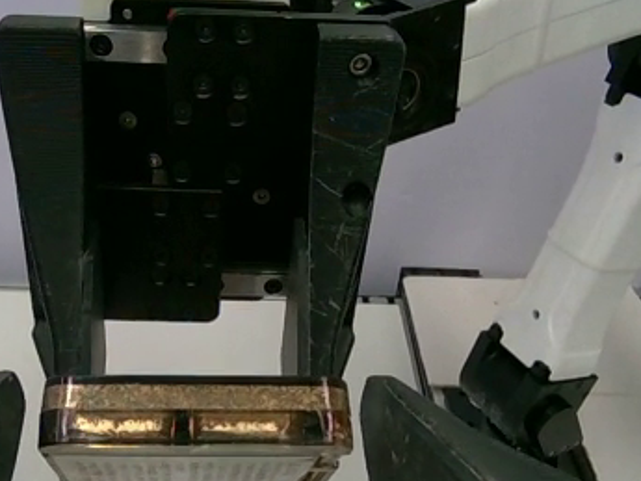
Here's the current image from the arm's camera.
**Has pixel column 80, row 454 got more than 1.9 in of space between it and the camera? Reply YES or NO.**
YES

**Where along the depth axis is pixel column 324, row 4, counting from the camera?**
The depth is 28.0 cm.

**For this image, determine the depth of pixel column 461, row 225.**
I'd estimate 87.3 cm.

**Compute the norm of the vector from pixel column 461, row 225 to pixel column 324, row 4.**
61.8 cm

